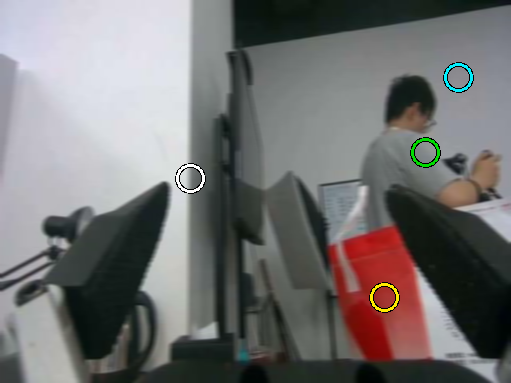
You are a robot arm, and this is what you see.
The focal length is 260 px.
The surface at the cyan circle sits 127.5 inches from the camera.
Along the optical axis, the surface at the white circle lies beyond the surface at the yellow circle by 28.9 inches.
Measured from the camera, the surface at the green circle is 42.1 inches away.
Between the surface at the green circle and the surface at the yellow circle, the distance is 35.7 inches.
